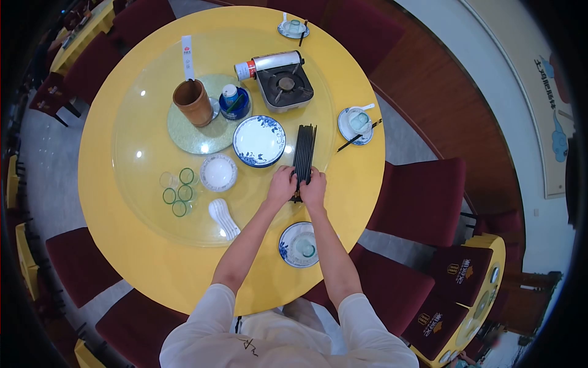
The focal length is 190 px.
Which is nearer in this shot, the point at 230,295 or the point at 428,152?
the point at 230,295

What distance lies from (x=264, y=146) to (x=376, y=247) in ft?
4.618

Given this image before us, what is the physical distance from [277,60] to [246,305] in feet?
2.953

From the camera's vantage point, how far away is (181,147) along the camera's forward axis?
1.933 ft

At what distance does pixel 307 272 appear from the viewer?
0.632m

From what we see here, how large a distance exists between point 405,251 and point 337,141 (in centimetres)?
149.9

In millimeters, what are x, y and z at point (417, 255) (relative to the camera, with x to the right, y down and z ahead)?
(1255, 741, 1495)

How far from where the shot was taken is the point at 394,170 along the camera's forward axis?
1.004 meters

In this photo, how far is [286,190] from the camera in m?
0.521

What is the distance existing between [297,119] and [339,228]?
0.423 meters

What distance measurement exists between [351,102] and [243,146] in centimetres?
47.2

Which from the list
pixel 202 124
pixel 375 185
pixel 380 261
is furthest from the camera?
pixel 380 261

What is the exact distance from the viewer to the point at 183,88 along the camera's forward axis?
439 millimetres

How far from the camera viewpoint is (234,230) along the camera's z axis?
0.567 metres

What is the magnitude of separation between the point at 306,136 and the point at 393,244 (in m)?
1.460

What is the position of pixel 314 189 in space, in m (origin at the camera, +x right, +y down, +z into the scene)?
(0.064, 0.022, 0.537)

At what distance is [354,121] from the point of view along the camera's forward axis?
68.8cm

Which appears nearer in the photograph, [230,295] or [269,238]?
[230,295]

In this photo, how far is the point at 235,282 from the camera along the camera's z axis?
1.199 ft

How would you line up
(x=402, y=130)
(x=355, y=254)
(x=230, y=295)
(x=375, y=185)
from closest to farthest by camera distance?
(x=230, y=295) < (x=375, y=185) < (x=355, y=254) < (x=402, y=130)

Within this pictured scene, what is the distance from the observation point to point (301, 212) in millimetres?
654

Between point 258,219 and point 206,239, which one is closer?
point 258,219

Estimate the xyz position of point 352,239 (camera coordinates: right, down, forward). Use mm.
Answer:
(223, 214, 658)
